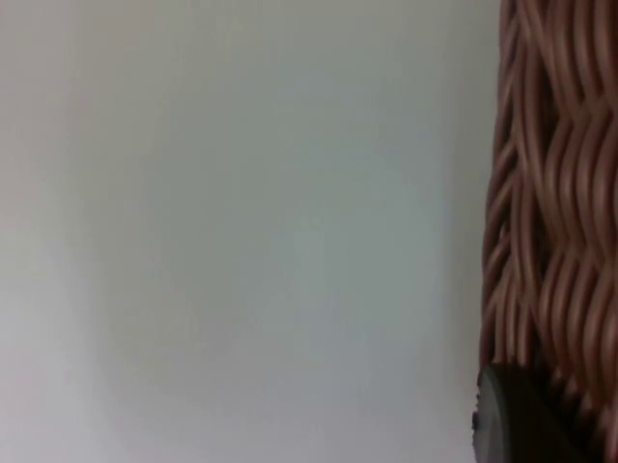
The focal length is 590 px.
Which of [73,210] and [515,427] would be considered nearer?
[515,427]

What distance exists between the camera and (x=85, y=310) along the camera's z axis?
23.4 cm

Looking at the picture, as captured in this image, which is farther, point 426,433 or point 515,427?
point 426,433

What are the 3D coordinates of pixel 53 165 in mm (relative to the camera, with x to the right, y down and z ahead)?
(-96, -28, 222)

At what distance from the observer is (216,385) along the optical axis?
0.840ft

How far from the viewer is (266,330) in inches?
10.09

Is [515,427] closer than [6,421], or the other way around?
[515,427]

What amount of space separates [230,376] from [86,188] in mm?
98

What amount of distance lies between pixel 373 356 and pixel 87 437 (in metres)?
0.12

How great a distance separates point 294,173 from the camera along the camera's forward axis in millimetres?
240

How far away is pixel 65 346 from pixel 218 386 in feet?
0.21

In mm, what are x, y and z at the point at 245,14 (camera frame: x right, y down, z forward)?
(-26, -88, 232)

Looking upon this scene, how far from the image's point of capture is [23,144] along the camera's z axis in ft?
0.71

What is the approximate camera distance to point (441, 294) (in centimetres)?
26.9

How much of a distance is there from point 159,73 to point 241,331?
11.0 cm

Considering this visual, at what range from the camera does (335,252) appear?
252 mm

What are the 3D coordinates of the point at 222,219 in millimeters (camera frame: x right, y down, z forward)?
(-37, -9, 244)

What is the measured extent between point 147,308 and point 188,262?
25 mm

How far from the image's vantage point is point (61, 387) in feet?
0.78

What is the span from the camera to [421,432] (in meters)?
0.27

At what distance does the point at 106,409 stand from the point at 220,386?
0.153 feet
